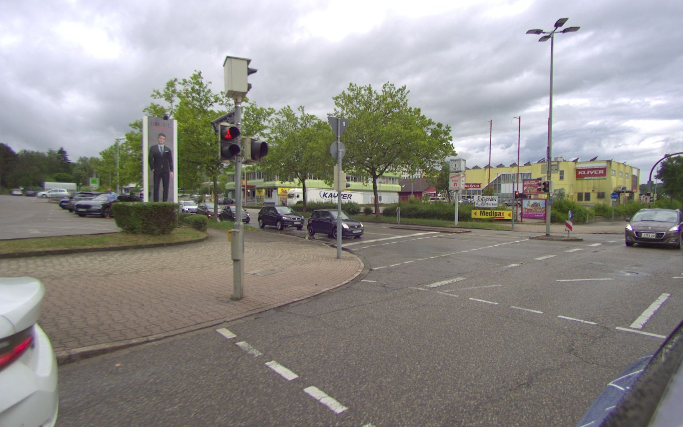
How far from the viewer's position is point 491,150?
105 feet

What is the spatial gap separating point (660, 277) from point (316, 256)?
354 inches

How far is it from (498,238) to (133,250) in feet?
50.9

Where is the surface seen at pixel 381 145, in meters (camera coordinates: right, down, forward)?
(3.61, -4.99, 28.80)

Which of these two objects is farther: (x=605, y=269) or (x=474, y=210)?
(x=474, y=210)

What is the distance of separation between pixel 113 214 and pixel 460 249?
12265mm

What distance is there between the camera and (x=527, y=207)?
101 feet

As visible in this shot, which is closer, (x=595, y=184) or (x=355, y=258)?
(x=355, y=258)

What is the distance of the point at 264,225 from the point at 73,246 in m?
18.0

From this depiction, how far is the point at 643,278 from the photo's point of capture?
310 inches

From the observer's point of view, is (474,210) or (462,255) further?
(474,210)

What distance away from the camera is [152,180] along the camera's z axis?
58.3 feet

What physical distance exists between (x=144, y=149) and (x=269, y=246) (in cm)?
876

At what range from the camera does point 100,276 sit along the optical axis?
6902 mm

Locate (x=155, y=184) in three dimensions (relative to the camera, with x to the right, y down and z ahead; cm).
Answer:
(-917, -124, 1782)

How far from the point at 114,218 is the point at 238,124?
26.2 ft

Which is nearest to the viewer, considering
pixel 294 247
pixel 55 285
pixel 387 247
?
pixel 55 285

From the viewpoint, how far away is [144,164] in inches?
690

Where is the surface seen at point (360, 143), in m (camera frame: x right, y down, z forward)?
(2.23, -5.96, 33.41)

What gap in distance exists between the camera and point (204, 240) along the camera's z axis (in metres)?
14.9

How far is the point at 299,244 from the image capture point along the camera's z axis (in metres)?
15.0

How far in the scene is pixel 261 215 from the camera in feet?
84.2

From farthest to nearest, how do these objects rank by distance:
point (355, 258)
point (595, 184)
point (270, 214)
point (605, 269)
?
1. point (595, 184)
2. point (270, 214)
3. point (355, 258)
4. point (605, 269)
